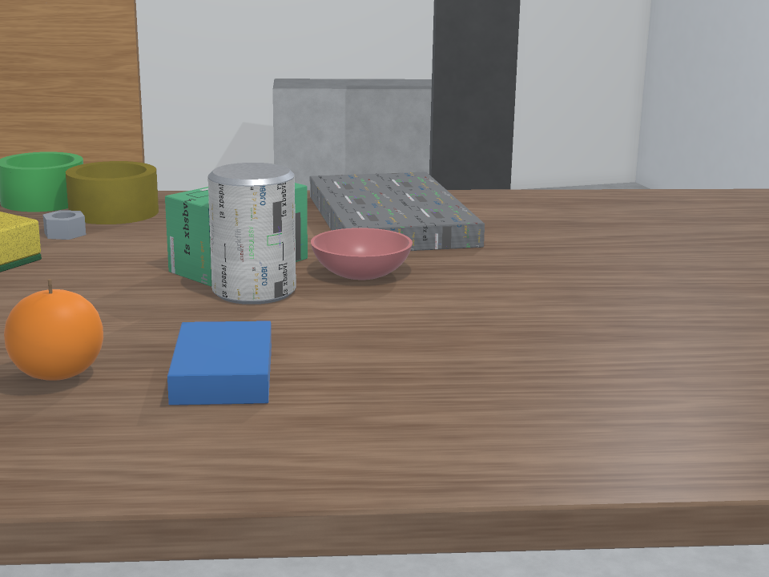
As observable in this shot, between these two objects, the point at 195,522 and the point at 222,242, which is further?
the point at 222,242

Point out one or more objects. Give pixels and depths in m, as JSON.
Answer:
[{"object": "nut", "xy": [64, 224], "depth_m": 1.139}, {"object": "box", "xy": [221, 364], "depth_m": 0.780}]

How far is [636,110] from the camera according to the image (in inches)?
208.26

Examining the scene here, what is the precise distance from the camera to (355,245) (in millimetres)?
1084

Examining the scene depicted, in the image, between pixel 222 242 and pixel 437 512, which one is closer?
pixel 437 512

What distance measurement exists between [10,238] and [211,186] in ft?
0.739

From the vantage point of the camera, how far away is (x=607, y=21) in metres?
5.102

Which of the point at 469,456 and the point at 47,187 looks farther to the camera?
the point at 47,187

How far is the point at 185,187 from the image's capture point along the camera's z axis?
15.588 feet

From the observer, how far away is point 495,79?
3.561 meters

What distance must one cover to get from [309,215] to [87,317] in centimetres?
48.8

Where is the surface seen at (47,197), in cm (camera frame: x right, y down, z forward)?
(-37.4, -10.1, 124.4)

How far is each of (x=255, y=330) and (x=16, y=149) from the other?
315.7cm

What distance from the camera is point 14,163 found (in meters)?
1.292

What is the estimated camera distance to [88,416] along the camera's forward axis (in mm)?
750

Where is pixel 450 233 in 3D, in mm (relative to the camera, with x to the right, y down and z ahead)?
(66, -55, 1127)

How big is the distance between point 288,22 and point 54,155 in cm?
348.8

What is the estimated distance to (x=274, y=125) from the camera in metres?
4.193
